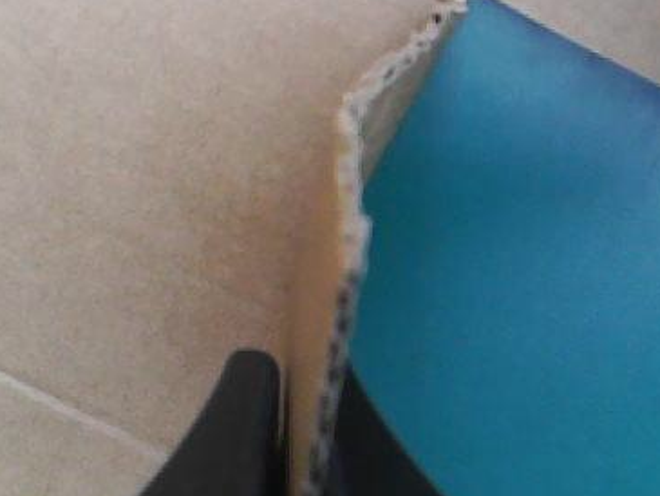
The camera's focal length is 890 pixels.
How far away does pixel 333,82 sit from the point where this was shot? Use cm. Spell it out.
Fourteen centimetres.
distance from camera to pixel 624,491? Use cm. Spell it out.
Seventeen centimetres.
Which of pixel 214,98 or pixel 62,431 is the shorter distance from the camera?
Pixel 214,98.
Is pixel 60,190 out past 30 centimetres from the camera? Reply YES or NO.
NO.
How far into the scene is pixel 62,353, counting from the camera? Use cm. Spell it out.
Sixteen centimetres.
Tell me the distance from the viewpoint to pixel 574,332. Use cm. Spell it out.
Sixteen centimetres.
